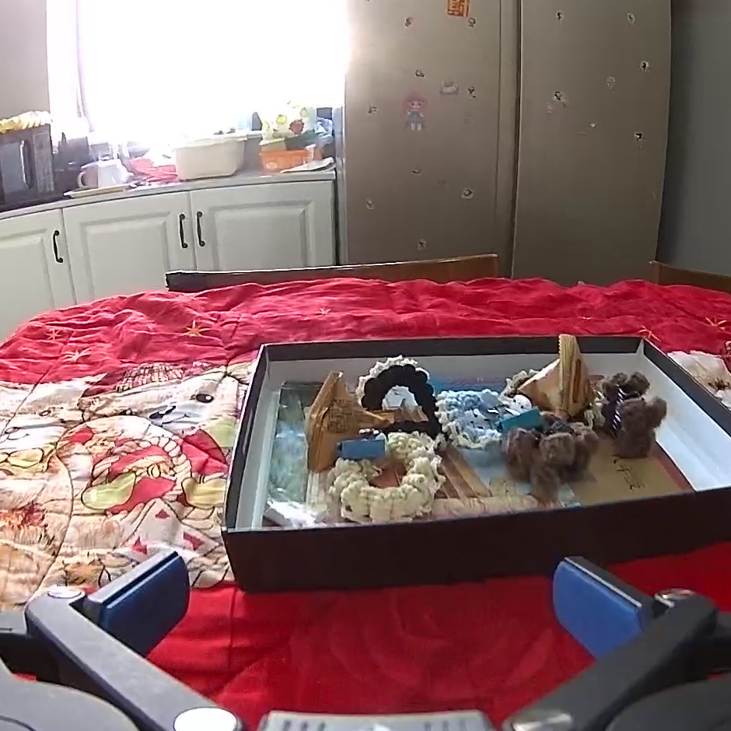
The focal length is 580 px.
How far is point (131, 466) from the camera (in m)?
0.35
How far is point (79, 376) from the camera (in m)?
0.48
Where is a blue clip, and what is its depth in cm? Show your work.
Pixel: (528, 420)
Edge pixels: (496, 425), (543, 416)
Apparent size = sqrt((543 - 496)^2 + (425 - 416)^2) = 48 px
Physical size: about 3.0 cm
Depth = focal length * physical size / apparent size = 580 * 3.0 / 48 = 36.2 cm
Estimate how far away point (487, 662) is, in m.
0.23
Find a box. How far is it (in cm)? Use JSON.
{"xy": [726, 469], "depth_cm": 33.7}
